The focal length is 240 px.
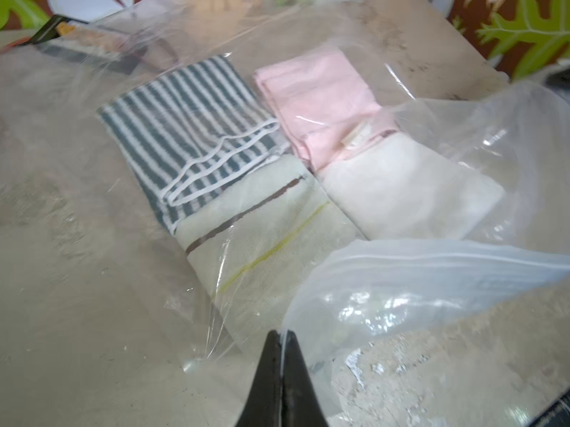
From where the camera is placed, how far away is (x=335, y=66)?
1.218 feet

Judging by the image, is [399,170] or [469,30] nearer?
[399,170]

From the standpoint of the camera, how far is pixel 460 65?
49.8 cm

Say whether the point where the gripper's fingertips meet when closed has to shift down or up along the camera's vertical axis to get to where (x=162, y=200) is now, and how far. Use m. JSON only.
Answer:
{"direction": "up", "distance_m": 0.062}

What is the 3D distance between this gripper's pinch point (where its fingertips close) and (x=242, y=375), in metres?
0.174

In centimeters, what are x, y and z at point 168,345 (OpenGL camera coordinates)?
(-11.4, -12.1, -23.5)

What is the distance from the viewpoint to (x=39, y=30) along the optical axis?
13.81 inches

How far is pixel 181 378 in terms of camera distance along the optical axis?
22.7cm

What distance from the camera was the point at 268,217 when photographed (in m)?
0.260

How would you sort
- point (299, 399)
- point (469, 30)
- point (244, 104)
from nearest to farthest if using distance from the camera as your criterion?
point (299, 399) < point (244, 104) < point (469, 30)

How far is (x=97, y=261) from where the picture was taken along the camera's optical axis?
0.836ft

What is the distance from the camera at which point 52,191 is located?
0.276 m

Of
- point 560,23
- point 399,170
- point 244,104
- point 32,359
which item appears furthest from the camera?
point 560,23

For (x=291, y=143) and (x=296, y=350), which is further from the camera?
(x=291, y=143)

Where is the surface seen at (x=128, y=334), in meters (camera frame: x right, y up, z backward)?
(-0.152, -0.110, -0.234)

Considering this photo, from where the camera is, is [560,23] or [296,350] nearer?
[296,350]

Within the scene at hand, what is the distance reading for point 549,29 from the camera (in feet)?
1.561

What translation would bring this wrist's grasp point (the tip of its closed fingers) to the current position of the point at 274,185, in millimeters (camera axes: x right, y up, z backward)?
(-12, 79, -177)

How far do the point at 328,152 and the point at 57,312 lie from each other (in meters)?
0.334

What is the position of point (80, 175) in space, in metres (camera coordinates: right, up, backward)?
(-0.249, 0.043, -0.288)

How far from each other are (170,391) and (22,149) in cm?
32.3

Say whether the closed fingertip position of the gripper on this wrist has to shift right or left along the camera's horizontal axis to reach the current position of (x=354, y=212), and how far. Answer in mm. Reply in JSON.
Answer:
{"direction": "right", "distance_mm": 83}

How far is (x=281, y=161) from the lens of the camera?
0.933ft

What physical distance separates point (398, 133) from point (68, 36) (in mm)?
503

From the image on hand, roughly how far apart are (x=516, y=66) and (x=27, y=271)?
91.6 centimetres

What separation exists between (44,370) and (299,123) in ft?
1.184

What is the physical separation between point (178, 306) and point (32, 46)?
0.434m
